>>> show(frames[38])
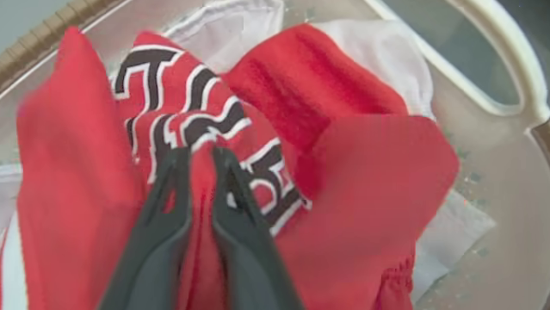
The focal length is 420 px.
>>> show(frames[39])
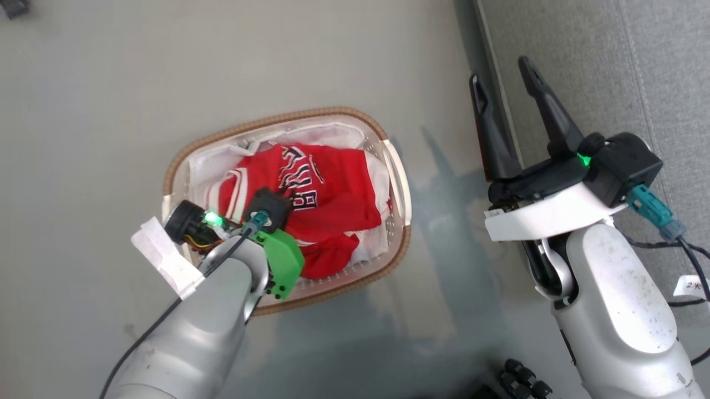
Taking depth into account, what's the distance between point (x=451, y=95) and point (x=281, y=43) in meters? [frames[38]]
~0.089 metres
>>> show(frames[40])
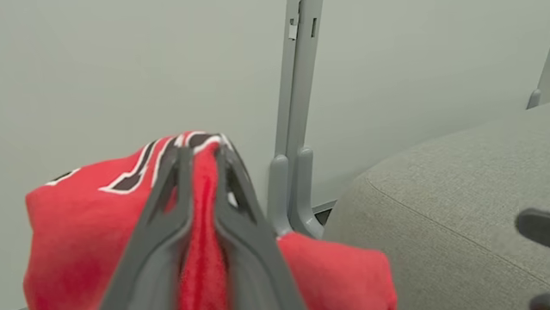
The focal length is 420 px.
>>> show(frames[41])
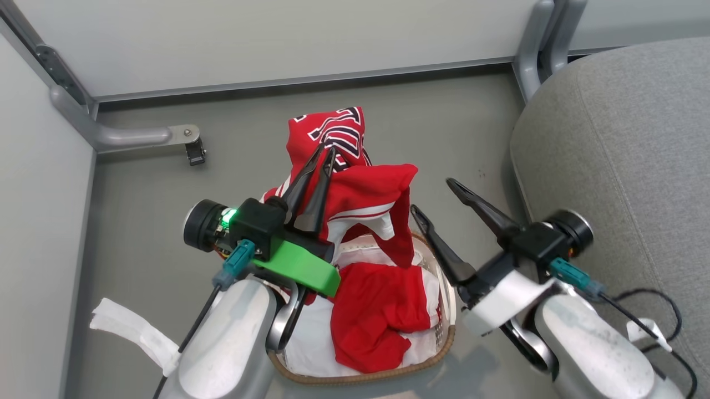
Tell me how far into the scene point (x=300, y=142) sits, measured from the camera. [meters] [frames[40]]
~0.868 metres
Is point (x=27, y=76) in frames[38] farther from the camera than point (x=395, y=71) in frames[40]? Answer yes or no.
no
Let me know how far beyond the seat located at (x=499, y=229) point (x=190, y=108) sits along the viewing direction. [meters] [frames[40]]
~0.176 metres
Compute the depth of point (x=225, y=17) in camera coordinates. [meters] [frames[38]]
~0.238 metres
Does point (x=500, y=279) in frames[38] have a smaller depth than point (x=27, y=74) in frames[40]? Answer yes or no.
yes
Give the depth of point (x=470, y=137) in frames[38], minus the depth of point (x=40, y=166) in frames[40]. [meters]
-0.310 metres
